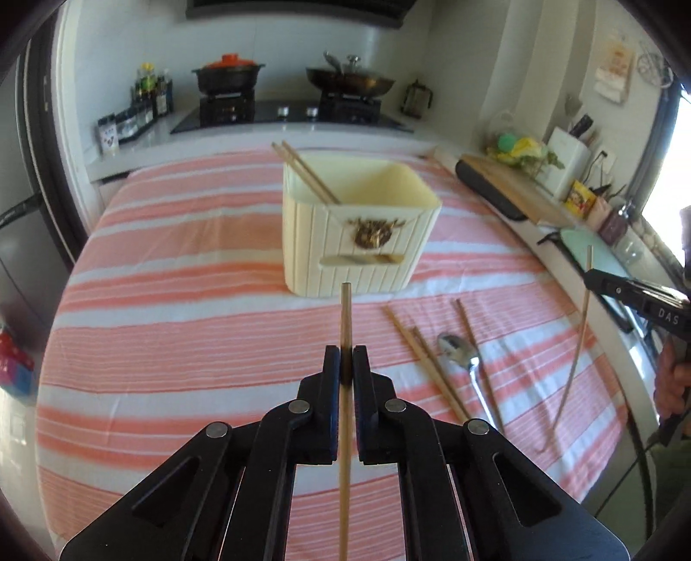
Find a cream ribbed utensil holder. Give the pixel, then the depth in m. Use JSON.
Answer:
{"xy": [359, 225], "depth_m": 0.239}

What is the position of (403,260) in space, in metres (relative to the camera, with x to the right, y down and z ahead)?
(0.066, -0.027, 0.290)

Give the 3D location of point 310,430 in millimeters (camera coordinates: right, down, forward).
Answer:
(-9, 41, 68)

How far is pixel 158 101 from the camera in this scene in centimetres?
64.0

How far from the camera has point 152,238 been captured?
326mm

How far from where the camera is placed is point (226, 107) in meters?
0.64

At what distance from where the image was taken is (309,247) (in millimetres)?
252

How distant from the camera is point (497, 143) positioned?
2.380 ft

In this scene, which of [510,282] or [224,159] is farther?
[224,159]

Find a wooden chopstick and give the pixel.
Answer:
[346, 315]

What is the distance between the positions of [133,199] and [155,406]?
16.80 inches

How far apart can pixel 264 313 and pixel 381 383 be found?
0.22 m

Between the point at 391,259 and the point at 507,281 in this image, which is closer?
the point at 391,259

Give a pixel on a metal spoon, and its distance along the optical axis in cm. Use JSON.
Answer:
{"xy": [462, 358], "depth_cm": 27.7}

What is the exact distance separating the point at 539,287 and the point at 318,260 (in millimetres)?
408

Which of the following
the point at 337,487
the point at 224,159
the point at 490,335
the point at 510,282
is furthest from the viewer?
the point at 224,159

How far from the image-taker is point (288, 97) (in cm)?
92.1

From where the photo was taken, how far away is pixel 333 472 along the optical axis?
18.4cm

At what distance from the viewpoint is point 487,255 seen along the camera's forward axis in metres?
0.42

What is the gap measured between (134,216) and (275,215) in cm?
26.8
